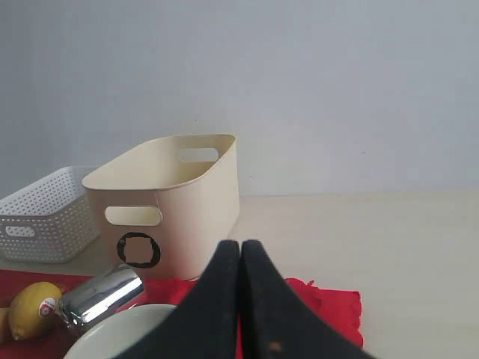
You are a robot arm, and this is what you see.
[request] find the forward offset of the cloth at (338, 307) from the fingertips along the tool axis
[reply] approximately 21.0 cm
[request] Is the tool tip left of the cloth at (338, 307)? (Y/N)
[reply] Y
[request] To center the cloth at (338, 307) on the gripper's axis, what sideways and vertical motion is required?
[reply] 10.8 cm right, 20.3 cm down
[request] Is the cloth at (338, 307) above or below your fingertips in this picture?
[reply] below
